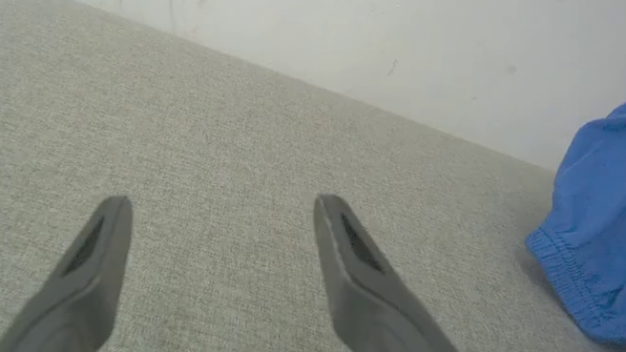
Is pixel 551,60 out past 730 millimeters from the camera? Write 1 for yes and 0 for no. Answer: 0
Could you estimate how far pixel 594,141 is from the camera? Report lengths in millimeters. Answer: approximately 304 millimeters
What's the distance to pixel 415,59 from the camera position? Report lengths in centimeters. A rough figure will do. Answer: approximately 56 centimeters
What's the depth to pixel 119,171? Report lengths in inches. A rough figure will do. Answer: approximately 8 inches
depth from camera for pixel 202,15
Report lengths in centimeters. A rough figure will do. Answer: approximately 52 centimeters
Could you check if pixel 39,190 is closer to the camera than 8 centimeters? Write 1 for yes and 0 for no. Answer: 0
